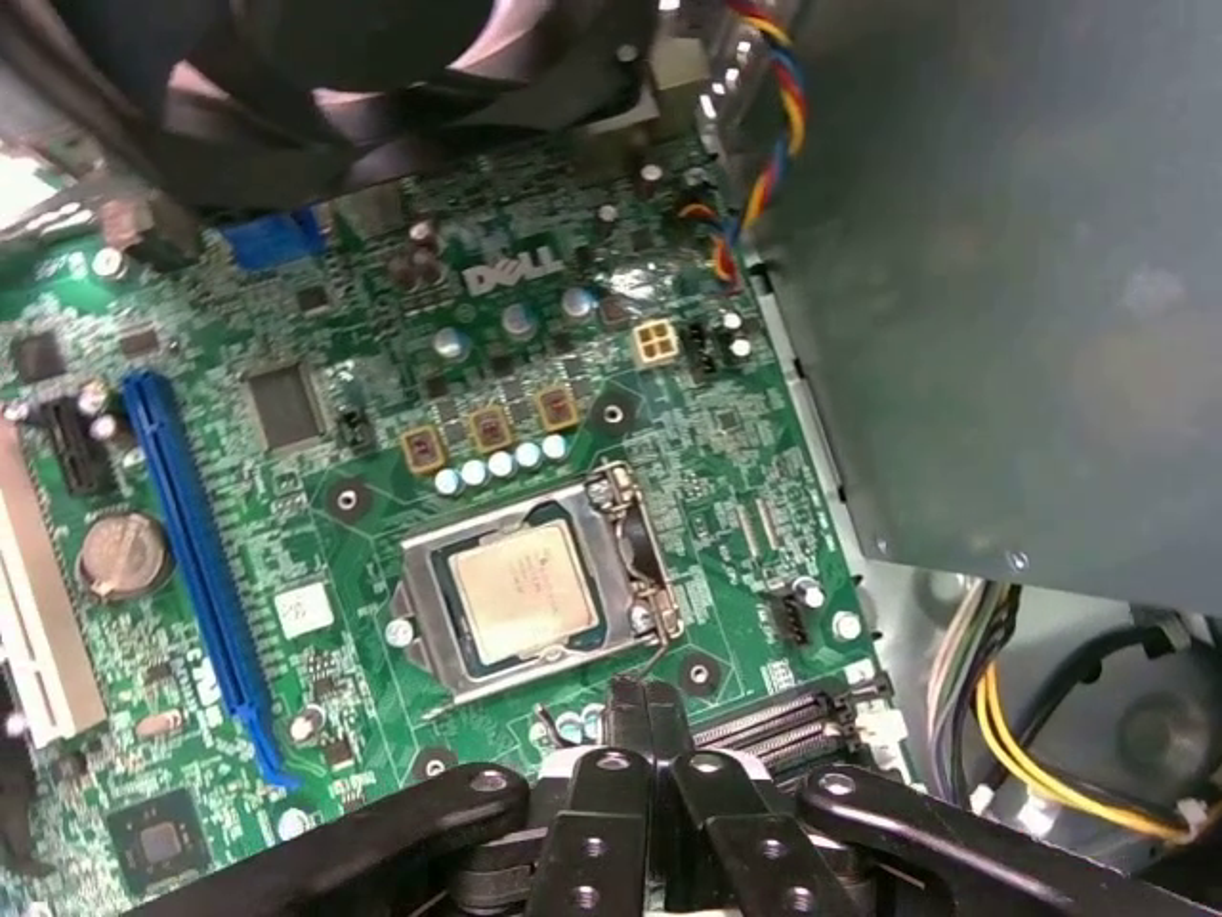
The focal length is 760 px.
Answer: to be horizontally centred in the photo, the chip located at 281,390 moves right.
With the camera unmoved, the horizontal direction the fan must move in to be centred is right.
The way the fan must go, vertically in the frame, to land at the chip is down.
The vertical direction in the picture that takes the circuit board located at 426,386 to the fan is up.
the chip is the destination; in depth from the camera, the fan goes farther
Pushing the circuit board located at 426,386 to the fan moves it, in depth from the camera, closer
